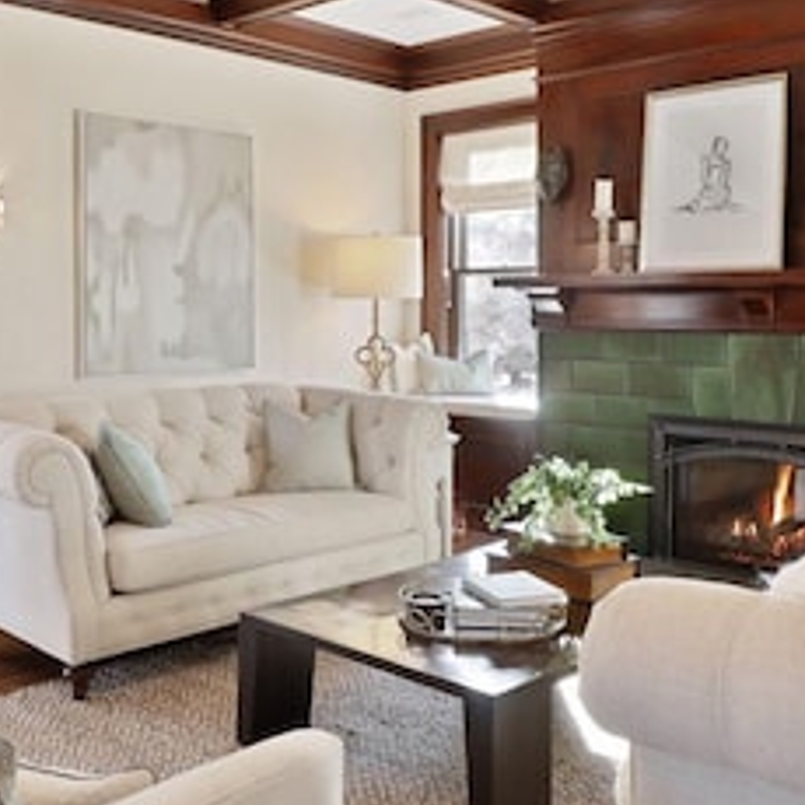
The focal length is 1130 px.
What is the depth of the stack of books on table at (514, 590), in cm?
288.1
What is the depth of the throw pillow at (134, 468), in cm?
381.8
